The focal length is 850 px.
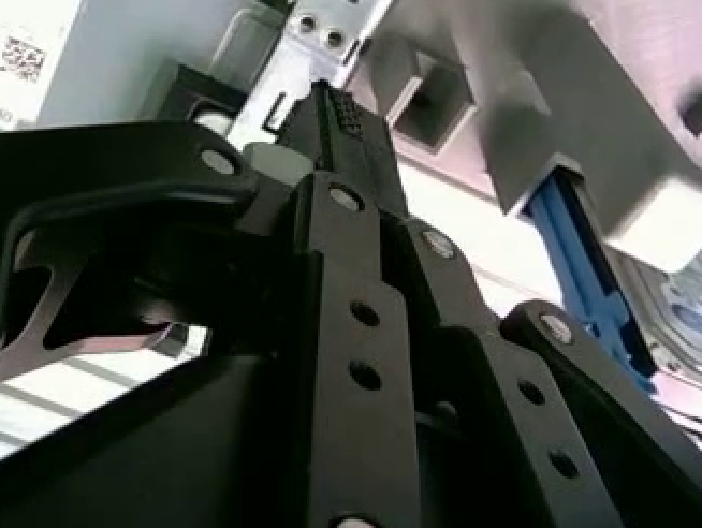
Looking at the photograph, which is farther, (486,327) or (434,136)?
(434,136)

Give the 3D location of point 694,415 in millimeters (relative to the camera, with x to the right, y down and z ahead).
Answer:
(110, 48, 288)

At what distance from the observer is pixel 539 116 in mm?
377

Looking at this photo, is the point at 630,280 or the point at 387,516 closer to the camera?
the point at 387,516

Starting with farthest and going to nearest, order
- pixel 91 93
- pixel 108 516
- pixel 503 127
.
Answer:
1. pixel 503 127
2. pixel 91 93
3. pixel 108 516

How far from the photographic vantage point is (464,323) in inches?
4.48

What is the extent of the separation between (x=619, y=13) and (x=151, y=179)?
0.992ft

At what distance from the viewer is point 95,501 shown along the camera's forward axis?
0.226 feet

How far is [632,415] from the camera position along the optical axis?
11.3 cm

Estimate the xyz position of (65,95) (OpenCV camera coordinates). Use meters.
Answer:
(-0.072, -0.042, 0.207)

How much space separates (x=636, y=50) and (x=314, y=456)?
336 millimetres

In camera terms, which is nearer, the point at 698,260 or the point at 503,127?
the point at 698,260

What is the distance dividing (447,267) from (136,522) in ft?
0.22

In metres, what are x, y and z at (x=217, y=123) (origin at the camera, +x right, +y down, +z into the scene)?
(-0.032, -0.034, 0.201)

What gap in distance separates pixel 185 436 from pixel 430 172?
340 mm

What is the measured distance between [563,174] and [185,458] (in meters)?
0.31

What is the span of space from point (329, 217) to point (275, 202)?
1.2 cm

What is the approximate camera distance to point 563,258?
334mm

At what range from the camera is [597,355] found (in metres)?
0.12

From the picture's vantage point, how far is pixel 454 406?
0.10 meters

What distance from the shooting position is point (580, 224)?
0.34m

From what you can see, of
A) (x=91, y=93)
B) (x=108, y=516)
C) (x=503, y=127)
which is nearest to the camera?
(x=108, y=516)

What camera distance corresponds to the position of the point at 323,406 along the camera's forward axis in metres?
0.08
